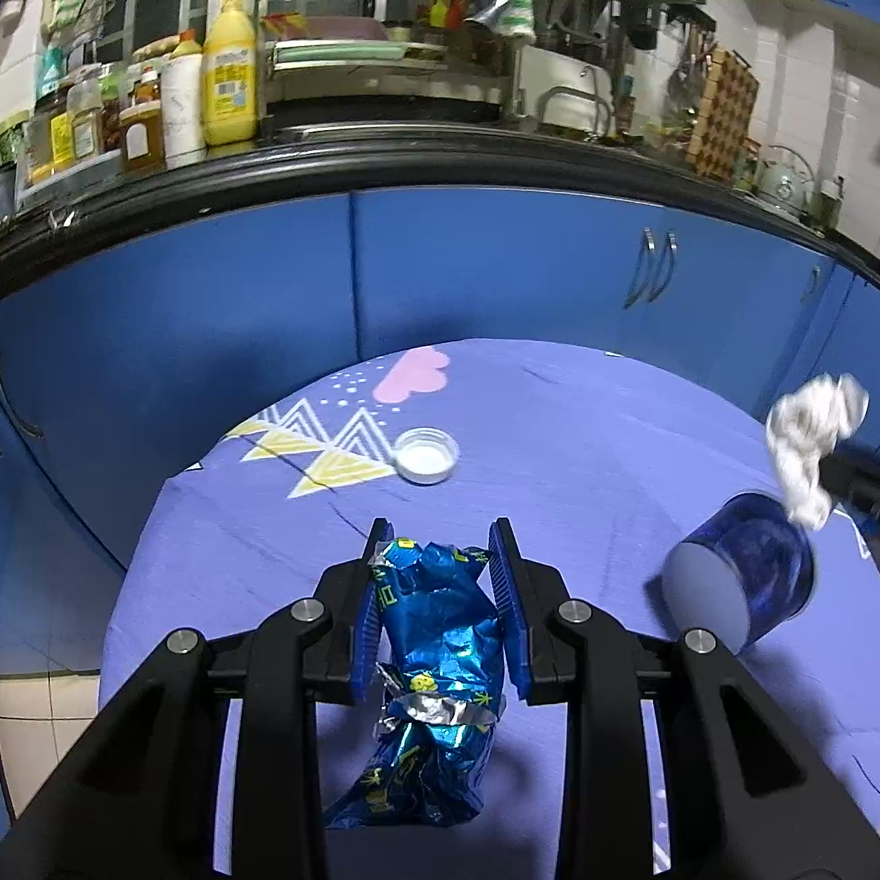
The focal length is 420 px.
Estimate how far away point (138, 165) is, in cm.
40.0
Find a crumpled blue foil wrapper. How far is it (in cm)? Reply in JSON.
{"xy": [436, 629], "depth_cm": 8.4}
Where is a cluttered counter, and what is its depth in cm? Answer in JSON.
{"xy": [375, 145], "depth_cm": 26.9}
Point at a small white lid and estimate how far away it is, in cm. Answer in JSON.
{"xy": [426, 457], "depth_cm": 26.5}
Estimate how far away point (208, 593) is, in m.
0.19
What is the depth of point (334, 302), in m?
0.34
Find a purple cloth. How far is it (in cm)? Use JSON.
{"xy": [578, 433], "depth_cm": 30.5}
